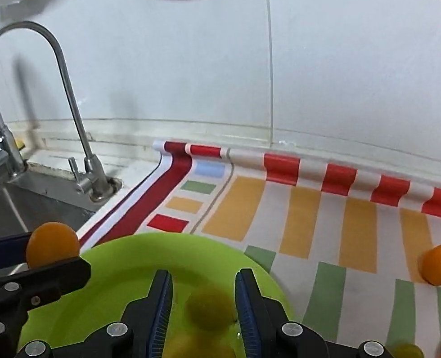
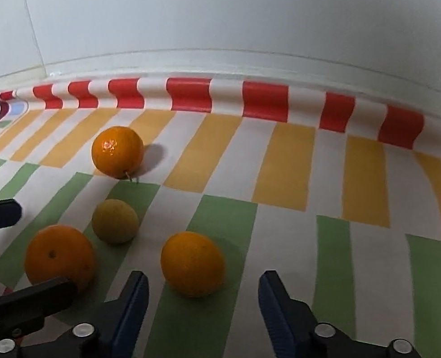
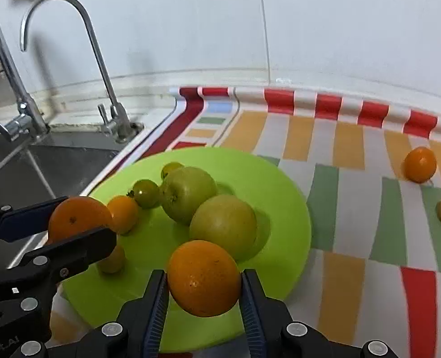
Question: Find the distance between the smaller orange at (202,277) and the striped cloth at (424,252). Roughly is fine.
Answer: 208 millimeters.

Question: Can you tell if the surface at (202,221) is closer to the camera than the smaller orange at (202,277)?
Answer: No.

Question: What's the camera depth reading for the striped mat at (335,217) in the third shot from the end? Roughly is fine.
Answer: 281 millimeters.

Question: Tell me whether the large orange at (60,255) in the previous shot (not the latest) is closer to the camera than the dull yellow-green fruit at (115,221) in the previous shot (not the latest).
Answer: Yes.

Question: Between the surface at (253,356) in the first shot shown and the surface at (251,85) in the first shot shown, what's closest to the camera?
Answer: The surface at (253,356) in the first shot shown.

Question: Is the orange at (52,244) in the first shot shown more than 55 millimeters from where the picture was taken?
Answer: Yes.

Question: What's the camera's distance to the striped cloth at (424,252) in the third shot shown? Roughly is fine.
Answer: 190 millimeters.

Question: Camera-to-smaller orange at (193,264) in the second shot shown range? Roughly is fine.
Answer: 123 millimeters.

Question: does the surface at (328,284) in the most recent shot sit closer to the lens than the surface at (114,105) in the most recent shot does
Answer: Yes.

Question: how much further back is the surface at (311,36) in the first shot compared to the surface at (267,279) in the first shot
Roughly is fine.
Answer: 53 millimeters.

